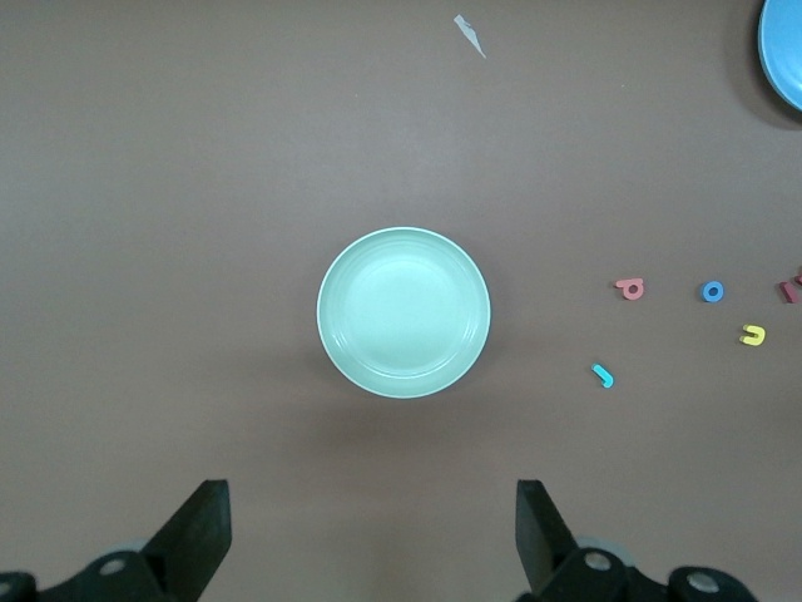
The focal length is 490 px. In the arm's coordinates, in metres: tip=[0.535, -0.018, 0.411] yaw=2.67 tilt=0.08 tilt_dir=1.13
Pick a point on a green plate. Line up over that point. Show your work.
Green plate: at (402, 300)
Going straight down, the gripper lands at: (395, 300)
Offset right in the image ≈ 0.009 m
Offset up in the image ≈ -0.001 m
Image right, in the arm's axes = (cos(yaw), sin(yaw)) = (cos(2.67), sin(2.67)) = (-0.891, 0.454)
Image up, in the arm's axes = (-sin(yaw), cos(yaw)) = (-0.454, -0.891)
Move = offset right × image right + offset up × image up = 0.009 × (-0.891, 0.454) + (-0.001) × (-0.454, -0.891) = (-0.008, 0.005) m
New position = tip + move = (0.535, -0.018) + (-0.008, 0.005) = (0.527, -0.013) m
Distance to move = √((-0.008)² + 0.005²) = 0.009 m
Lined up already (within 0.02 m)? 0.009 < 0.02, so yes
